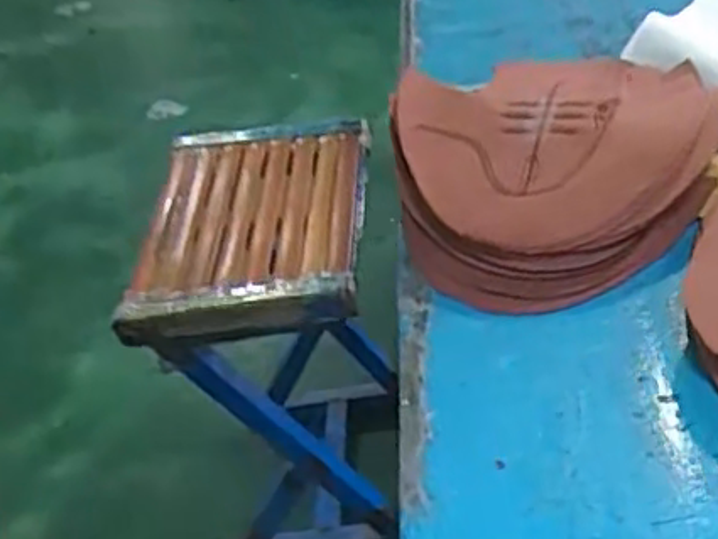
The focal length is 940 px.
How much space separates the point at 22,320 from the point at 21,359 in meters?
0.098

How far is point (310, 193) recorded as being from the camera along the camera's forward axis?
4.074ft

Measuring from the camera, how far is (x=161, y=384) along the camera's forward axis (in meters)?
1.505

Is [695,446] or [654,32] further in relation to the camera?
[654,32]

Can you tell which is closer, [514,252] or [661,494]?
[661,494]

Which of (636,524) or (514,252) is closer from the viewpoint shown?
(636,524)

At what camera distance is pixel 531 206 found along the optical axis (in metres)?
0.538

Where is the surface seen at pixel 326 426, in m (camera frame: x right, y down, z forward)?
(-0.042, 0.244, 1.499)

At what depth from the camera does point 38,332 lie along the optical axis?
5.798ft

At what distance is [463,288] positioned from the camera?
0.544m

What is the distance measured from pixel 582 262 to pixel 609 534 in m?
0.175

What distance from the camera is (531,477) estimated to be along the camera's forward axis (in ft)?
1.432

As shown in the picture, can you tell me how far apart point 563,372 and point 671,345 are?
0.060 meters

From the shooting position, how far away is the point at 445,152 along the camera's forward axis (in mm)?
571

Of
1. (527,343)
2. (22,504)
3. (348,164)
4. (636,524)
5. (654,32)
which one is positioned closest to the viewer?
(636,524)

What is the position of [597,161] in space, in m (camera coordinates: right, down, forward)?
(0.142, -0.065, 0.550)

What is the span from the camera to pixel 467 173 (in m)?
0.557

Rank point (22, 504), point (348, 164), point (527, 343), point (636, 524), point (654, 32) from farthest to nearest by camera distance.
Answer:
point (22, 504)
point (348, 164)
point (654, 32)
point (527, 343)
point (636, 524)

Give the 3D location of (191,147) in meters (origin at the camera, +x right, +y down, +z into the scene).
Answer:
(-0.190, -0.145, 1.227)

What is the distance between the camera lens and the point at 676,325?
0.485 metres

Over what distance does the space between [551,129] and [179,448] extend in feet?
3.189

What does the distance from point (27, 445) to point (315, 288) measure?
2.462ft

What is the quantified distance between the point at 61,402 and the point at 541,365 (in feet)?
4.080
